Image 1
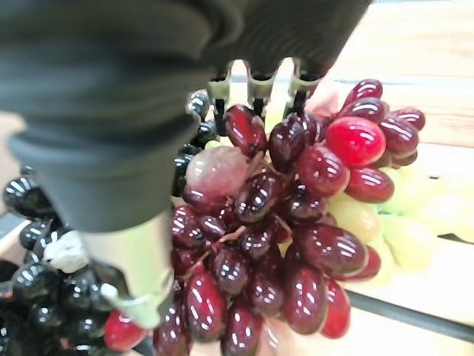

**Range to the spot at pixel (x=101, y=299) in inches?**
~4.9 in

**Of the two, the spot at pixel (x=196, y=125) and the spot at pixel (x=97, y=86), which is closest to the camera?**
the spot at pixel (x=97, y=86)

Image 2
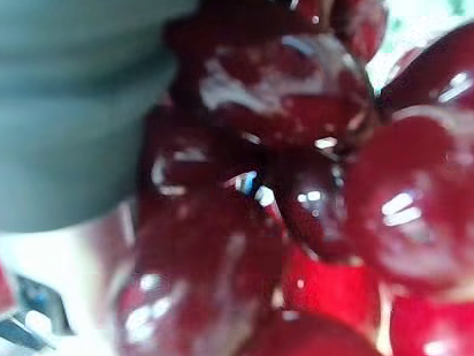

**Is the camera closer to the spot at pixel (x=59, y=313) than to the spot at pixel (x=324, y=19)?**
yes

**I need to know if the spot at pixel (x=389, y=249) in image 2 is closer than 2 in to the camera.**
no

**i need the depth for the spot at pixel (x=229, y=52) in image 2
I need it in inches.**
~2.7 in

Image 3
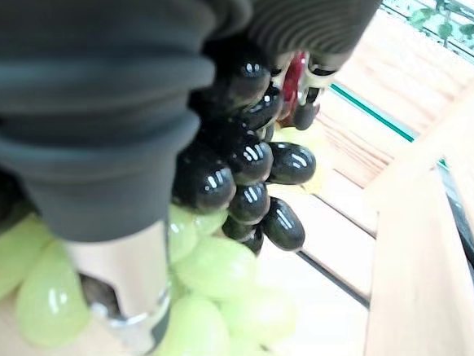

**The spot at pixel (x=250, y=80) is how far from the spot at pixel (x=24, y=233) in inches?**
~3.4 in

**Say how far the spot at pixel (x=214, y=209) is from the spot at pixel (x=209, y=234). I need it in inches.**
~0.9 in

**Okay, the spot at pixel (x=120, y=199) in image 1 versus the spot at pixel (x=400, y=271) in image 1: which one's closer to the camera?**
the spot at pixel (x=120, y=199) in image 1

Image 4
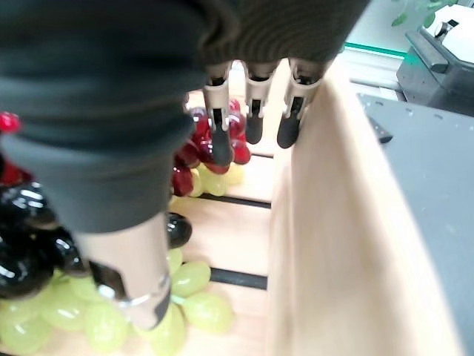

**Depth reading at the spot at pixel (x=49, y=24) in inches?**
~1.5 in

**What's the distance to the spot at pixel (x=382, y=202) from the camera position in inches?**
~2.8 in

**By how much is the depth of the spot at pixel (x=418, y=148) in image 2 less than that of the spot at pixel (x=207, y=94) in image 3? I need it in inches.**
0.9 in

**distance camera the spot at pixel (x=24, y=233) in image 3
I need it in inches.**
~3.1 in

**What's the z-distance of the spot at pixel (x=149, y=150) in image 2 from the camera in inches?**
~3.0 in

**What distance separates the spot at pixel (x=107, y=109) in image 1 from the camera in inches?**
~1.9 in

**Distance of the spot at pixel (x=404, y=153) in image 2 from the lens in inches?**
~2.5 in

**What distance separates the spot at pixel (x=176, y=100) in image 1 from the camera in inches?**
~2.2 in

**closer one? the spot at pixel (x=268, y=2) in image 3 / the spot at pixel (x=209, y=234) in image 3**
the spot at pixel (x=268, y=2) in image 3

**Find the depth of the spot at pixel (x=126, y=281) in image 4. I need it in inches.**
~2.8 in

